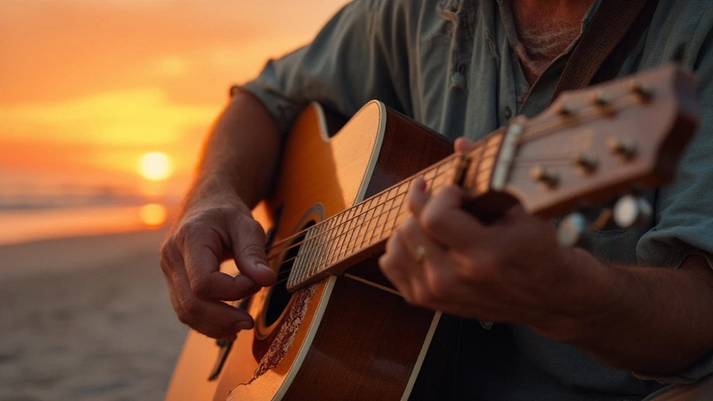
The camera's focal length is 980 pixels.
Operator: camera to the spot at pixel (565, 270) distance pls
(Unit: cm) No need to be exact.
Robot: 73
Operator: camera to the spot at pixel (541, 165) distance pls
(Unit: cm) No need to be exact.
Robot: 69
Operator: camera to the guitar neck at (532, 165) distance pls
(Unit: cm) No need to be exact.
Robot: 70
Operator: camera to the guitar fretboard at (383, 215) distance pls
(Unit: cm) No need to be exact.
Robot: 87
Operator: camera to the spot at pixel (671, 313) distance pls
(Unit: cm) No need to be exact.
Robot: 83
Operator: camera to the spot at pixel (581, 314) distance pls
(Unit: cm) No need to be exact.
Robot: 77
